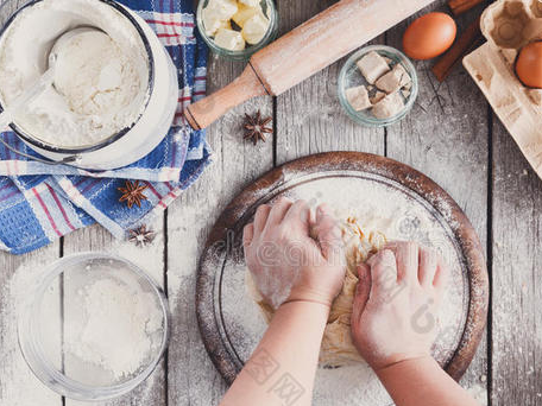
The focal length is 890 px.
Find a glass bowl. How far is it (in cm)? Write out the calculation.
Pixel: (94, 327)
Edge pixels: (29, 365), (159, 289)
Apparent size = sqrt((159 - 29)^2 + (365 - 289)^2) = 151 px
Real size: about 14.9 cm
Depth = focal length * real size / apparent size = 890 * 14.9 / 151 = 87.8 cm
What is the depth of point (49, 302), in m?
0.89
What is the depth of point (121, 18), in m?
0.80
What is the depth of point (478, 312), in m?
0.87
